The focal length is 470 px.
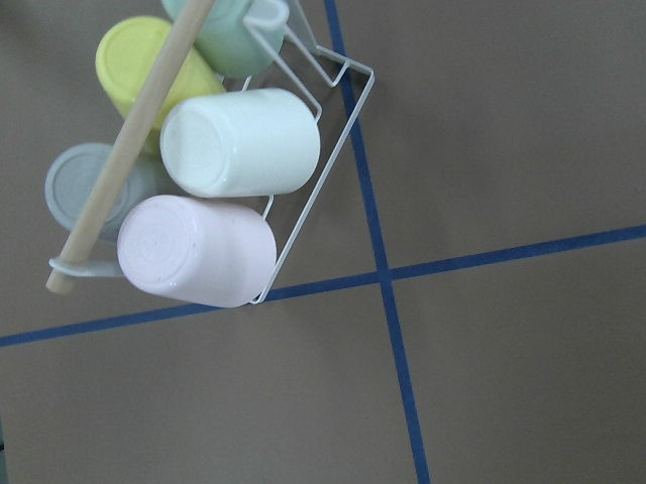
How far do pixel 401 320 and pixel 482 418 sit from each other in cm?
10.2

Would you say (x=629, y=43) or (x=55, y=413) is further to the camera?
(x=55, y=413)

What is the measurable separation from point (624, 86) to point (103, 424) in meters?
0.53

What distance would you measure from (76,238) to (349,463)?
10.94 inches

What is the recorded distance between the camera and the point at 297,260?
402 millimetres

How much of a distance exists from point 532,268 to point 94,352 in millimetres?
384

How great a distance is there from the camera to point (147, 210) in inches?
10.02

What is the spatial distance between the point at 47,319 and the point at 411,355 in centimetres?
32.8

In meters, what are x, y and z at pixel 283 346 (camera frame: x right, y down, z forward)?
(-0.034, 0.087, 0.400)

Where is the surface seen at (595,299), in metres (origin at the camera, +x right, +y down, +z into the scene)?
(0.215, 0.044, 0.372)

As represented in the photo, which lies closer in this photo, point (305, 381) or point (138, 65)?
point (138, 65)

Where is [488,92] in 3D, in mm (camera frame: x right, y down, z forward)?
(136, -126, 389)

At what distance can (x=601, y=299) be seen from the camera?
0.37 metres

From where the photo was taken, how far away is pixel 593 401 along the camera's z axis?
36.8 centimetres

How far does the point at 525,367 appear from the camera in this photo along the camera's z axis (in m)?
0.38

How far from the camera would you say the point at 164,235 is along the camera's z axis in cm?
25.1

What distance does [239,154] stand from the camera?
0.25 metres

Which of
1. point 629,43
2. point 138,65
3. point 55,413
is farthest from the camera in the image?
point 55,413

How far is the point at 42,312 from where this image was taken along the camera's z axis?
1.409ft

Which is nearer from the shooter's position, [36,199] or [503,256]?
[503,256]

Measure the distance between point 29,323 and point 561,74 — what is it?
1.683ft

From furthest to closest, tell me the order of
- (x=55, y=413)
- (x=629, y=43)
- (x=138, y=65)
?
(x=55, y=413), (x=629, y=43), (x=138, y=65)

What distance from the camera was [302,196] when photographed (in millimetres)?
403
